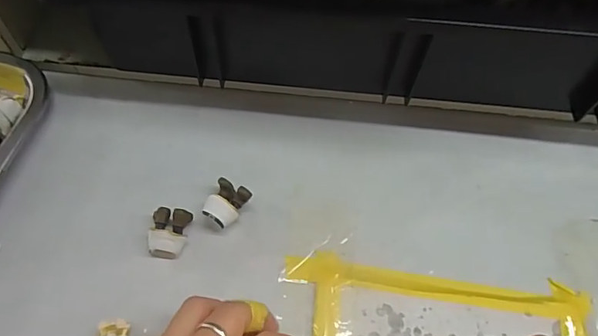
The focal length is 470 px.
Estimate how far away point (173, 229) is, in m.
0.277
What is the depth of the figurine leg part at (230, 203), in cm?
29.5
